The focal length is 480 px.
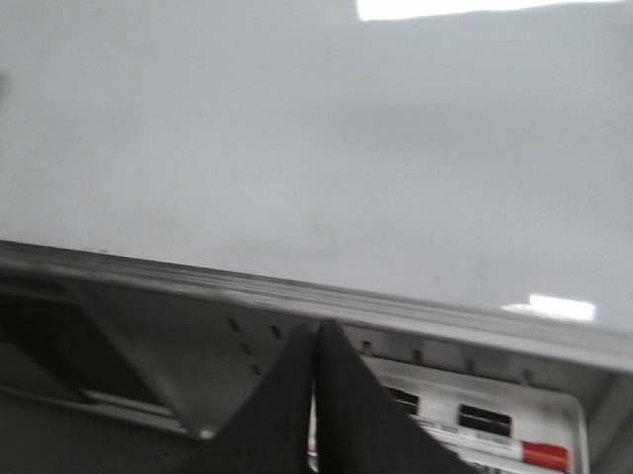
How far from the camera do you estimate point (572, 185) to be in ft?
0.814

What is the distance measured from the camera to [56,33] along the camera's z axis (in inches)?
12.38

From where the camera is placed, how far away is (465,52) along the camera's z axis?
0.260 m

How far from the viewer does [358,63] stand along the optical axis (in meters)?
0.273

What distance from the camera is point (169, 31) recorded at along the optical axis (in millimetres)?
297

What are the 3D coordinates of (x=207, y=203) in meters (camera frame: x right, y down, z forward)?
(-0.069, -0.014, 0.295)

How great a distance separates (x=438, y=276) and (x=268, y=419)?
20.3cm

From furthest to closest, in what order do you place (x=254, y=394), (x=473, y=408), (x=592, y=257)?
(x=473, y=408) > (x=592, y=257) > (x=254, y=394)

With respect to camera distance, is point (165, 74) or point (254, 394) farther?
point (165, 74)

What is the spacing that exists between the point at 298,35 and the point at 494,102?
0.116 meters

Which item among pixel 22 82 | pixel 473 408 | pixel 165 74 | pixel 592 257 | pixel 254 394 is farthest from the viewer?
pixel 473 408

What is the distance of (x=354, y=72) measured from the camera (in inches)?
10.78

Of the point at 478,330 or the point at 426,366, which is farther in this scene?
the point at 426,366

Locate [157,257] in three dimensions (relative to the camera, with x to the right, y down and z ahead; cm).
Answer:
(-10.1, 1.9, 30.2)

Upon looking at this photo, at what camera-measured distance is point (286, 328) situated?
409 millimetres

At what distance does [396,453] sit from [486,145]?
22.1 centimetres

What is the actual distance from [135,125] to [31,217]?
97 mm

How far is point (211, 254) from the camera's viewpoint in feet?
0.966

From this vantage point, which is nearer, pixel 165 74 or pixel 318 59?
pixel 318 59

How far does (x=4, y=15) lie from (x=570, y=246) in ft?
1.235

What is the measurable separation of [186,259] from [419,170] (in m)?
0.150

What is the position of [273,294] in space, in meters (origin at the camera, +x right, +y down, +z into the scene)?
(-0.028, 0.040, 0.284)

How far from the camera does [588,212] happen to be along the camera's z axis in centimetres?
24.6
